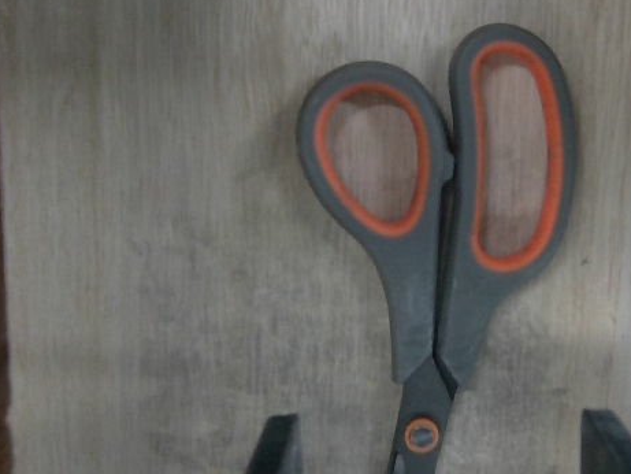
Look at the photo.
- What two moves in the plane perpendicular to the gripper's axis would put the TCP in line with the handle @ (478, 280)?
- Right: 1.2 centimeters and up: 3.6 centimeters.
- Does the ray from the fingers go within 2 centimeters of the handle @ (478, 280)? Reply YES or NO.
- NO.
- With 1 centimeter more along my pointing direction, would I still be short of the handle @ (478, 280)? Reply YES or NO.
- YES.
